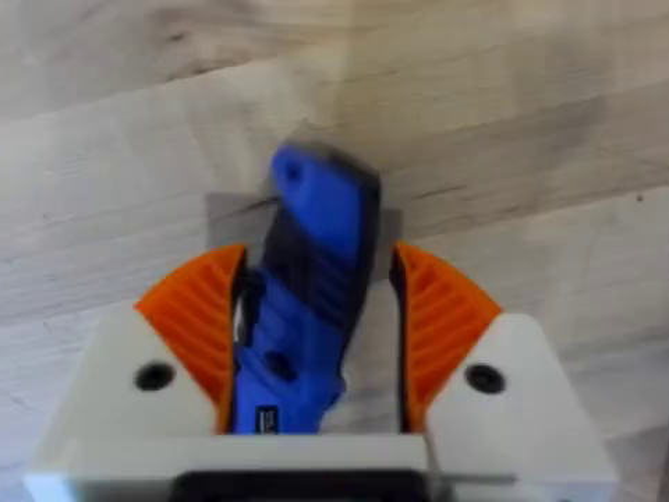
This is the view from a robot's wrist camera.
From the camera's point of view, which is nearer: pixel [436, 360] or pixel [665, 188]?
A) pixel [665, 188] B) pixel [436, 360]
Answer: B
Camera-wise, pixel [616, 241] or pixel [477, 373], which is closer?
A) pixel [477, 373] B) pixel [616, 241]
Answer: A
What is the depth value of pixel [261, 31]?
A) 358 millimetres B) 202 millimetres C) 636 millimetres
Answer: B
How far away does pixel [138, 78] sit from the point where this was shot?
A) 114 millimetres B) 206 millimetres C) 374 millimetres
Answer: B
What is the Euclidean distance between pixel [665, 188] and pixel [436, 360]?
A) 69 millimetres B) 297 millimetres C) 112 millimetres D) 183 millimetres
Answer: D
Compute the depth of pixel [363, 57] in camera coordinates.
A) 114 millimetres B) 209 millimetres
Answer: B
